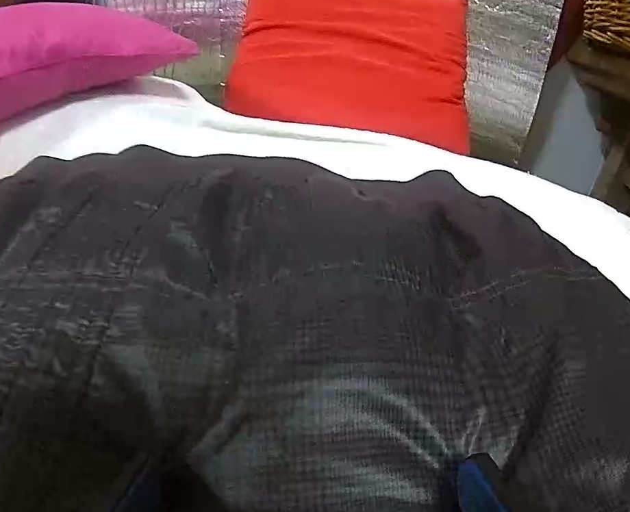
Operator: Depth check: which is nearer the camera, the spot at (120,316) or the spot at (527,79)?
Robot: The spot at (120,316).
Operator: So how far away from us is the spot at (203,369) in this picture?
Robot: Approx. 0.120 metres.
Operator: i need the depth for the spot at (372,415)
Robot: Approx. 0.113 metres.
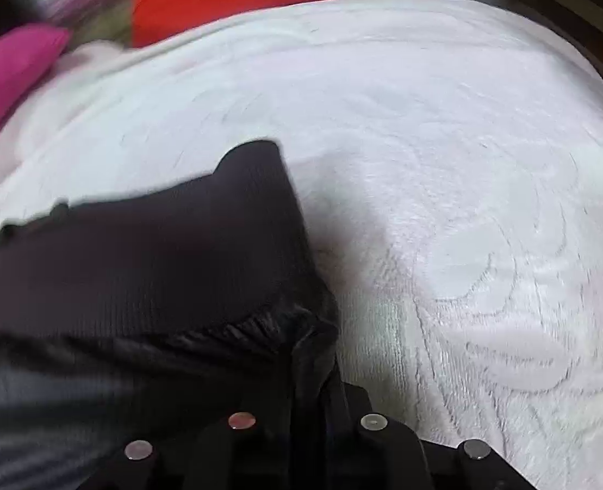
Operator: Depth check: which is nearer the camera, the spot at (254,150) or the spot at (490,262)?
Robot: The spot at (490,262).
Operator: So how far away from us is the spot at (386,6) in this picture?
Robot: Approx. 0.350 metres.
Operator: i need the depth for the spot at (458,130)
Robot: Approx. 0.197 metres.
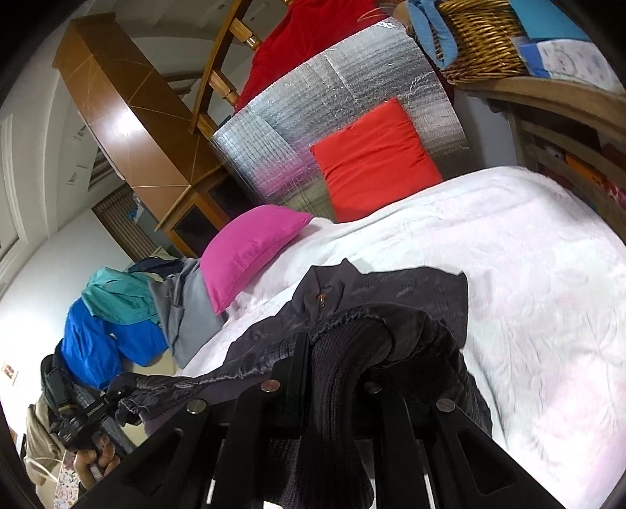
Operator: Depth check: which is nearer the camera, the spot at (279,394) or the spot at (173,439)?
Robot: The spot at (173,439).
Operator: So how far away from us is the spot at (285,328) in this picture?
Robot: Approx. 0.531 metres.
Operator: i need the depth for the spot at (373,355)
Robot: Approx. 0.096 metres.
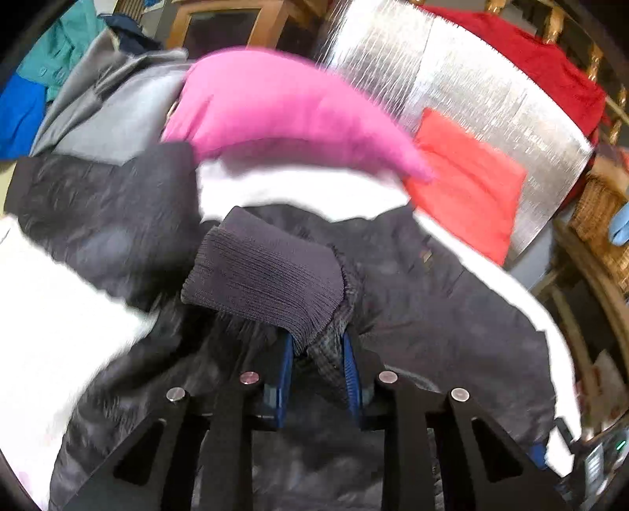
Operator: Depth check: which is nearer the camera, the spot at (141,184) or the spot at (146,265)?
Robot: The spot at (146,265).
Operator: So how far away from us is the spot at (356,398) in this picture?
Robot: Approx. 0.072 metres.
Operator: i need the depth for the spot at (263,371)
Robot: Approx. 0.080 metres.
